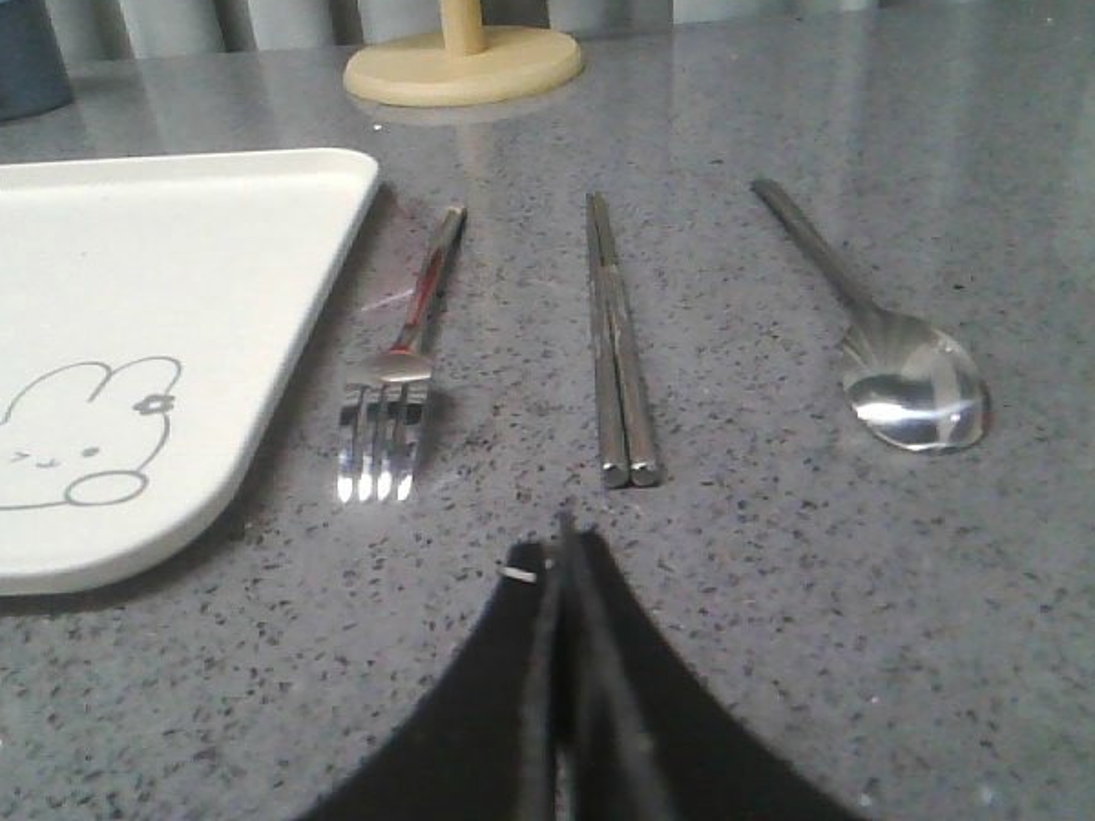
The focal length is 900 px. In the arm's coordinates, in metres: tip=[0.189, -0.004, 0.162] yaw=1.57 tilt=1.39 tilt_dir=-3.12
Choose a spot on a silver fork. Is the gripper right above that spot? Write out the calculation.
Silver fork: pixel (400, 365)
Where the gripper would land: below the picture
Error right in the picture ≈ -0.047 m
Error up in the picture ≈ 0.126 m
Picture right, in the arm's axes = (cos(yaw), sin(yaw)) = (cos(1.57), sin(1.57)) = (0.001, 1.000)
Picture up, in the arm's axes = (-sin(yaw), cos(yaw)) = (-1.000, 0.001)
Move = error right × picture right + error up × picture up = -0.047 × (0.001, 1.000) + 0.126 × (-1.000, 0.001) = (-0.126, -0.047) m
New position = tip + move = (0.189, -0.004) + (-0.126, -0.047) = (0.063, -0.051) m
Distance to move = √((-0.126)² + (-0.047)²) = 0.134 m
Lined up (within 0.02 m)? 0.134 ≥ 0.02, so no
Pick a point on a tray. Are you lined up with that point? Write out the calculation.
Tray: pixel (132, 311)
Where the gripper would land: below the picture
Error right in the picture ≈ -0.154 m
Error up in the picture ≈ 0.195 m
Picture right, in the arm's axes = (cos(yaw), sin(yaw)) = (cos(1.57), sin(1.57)) = (0.001, 1.000)
Picture up, in the arm's axes = (-sin(yaw), cos(yaw)) = (-1.000, 0.001)
Move = error right × picture right + error up × picture up = -0.154 × (0.001, 1.000) + 0.195 × (-1.000, 0.001) = (-0.195, -0.154) m
New position = tip + move = (0.189, -0.004) + (-0.195, -0.154) = (-0.006, -0.158) m
Distance to move = √((-0.195)² + (-0.154)²) = 0.248 m
Lined up (within 0.02 m)? 0.248 ≥ 0.02, so no
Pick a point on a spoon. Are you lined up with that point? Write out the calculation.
Spoon: pixel (880, 338)
Where the gripper would land: below the picture
Error right in the picture ≈ 0.090 m
Error up in the picture ≈ 0.150 m
Picture right, in the arm's axes = (cos(yaw), sin(yaw)) = (cos(1.57), sin(1.57)) = (0.001, 1.000)
Picture up, in the arm's axes = (-sin(yaw), cos(yaw)) = (-1.000, 0.001)
Move = error right × picture right + error up × picture up = 0.090 × (0.001, 1.000) + 0.150 × (-1.000, 0.001) = (-0.150, 0.090) m
New position = tip + move = (0.189, -0.004) + (-0.150, 0.090) = (0.039, 0.086) m
Distance to move = √((-0.150)² + 0.090²) = 0.175 m
Lined up (within 0.02 m)? 0.175 ≥ 0.02, so no
